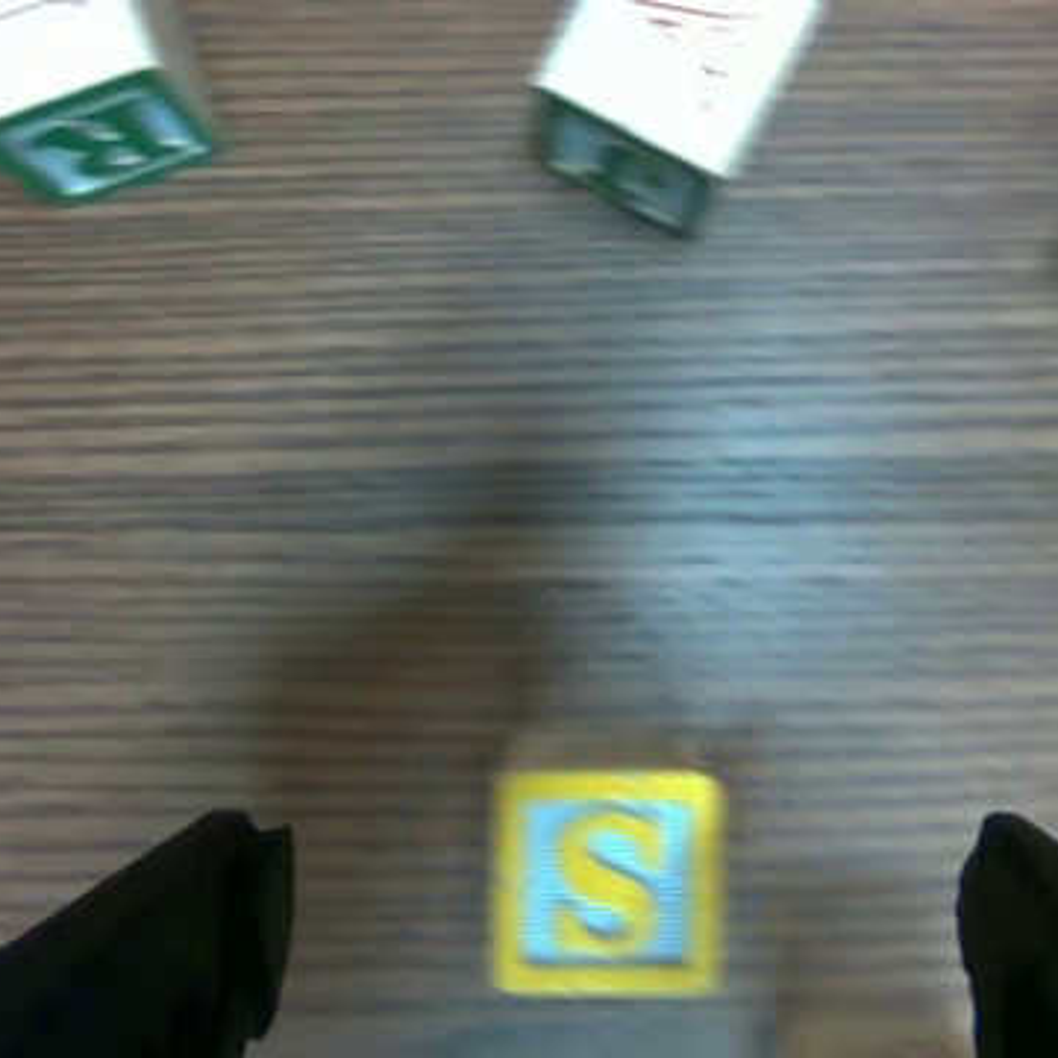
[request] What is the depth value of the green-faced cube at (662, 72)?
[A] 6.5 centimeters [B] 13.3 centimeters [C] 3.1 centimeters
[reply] B
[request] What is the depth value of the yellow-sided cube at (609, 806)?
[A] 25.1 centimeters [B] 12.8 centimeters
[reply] B
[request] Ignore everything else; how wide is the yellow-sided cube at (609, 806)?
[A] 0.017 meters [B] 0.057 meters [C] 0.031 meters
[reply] C
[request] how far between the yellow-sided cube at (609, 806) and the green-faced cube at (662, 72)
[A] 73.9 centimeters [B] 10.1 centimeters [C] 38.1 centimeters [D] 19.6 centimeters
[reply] B
